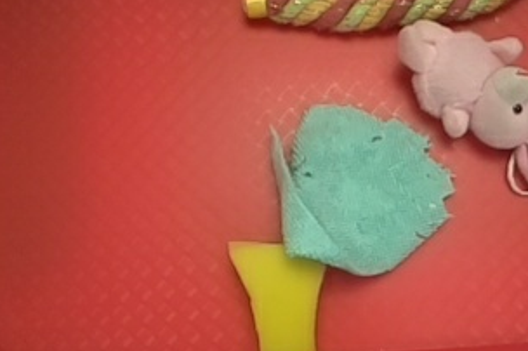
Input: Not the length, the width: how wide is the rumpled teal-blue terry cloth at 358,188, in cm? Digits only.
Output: 8.8
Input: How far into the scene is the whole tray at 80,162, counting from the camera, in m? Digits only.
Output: 0.286
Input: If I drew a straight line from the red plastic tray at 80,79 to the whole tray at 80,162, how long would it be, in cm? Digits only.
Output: 4.4
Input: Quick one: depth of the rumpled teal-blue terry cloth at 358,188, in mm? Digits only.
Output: 274
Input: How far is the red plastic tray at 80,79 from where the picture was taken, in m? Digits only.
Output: 0.289
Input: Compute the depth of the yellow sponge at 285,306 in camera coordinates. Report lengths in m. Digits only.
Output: 0.259
